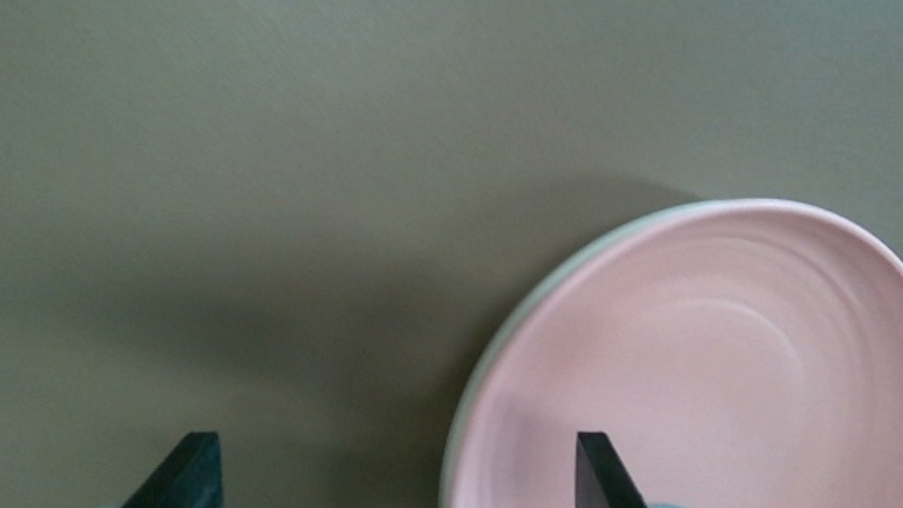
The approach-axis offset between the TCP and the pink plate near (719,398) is 6.6 centimetres.
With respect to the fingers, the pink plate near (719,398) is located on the right.
